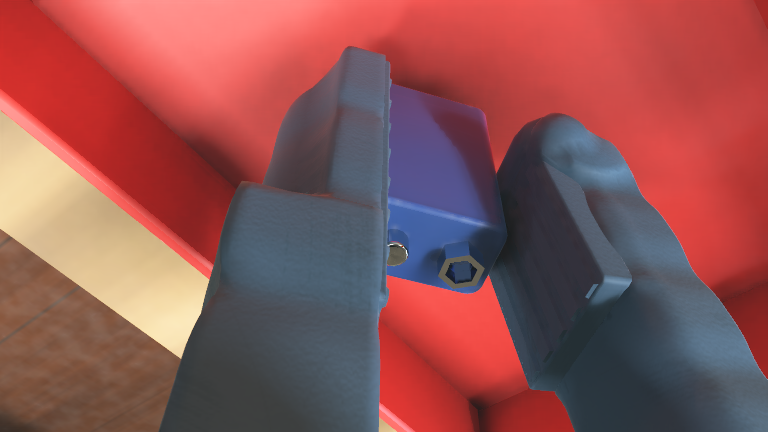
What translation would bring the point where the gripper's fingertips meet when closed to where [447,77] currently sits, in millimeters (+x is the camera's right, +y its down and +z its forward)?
(17, -13, 14)

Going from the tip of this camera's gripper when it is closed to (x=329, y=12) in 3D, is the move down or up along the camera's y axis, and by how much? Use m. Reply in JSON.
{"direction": "up", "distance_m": 0.025}

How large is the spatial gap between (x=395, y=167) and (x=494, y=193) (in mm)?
20

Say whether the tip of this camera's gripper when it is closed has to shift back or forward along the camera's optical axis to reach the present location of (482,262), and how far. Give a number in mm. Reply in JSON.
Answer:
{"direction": "back", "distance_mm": 21}

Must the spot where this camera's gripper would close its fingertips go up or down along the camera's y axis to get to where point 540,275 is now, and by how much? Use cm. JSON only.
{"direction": "down", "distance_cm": 2.9}

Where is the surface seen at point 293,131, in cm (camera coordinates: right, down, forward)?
(-1.6, -1.5, 12.6)

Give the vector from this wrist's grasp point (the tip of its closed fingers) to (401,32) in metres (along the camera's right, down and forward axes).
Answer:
(0.006, -0.021, 0.008)

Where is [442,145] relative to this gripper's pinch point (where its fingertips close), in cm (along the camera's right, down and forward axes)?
(1.4, 0.5, -0.6)

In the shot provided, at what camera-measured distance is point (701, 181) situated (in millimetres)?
180

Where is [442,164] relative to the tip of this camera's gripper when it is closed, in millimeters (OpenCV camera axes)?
(14, 9, -12)

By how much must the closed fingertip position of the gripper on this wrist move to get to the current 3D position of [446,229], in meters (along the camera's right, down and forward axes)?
(0.014, 0.021, -0.022)

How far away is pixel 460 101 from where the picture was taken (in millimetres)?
168

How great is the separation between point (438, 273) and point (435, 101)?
0.05 metres

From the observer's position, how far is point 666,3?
15.3cm

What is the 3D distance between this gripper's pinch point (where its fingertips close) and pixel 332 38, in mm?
24

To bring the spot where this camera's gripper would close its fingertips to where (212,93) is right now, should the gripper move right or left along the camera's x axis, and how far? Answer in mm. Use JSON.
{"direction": "left", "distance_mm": 38}

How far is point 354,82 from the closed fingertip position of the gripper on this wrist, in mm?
24

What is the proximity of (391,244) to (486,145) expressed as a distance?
3.7 centimetres

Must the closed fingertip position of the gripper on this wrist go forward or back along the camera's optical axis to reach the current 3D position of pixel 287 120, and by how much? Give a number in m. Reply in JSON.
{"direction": "back", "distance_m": 0.018}

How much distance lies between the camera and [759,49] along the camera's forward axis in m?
0.16
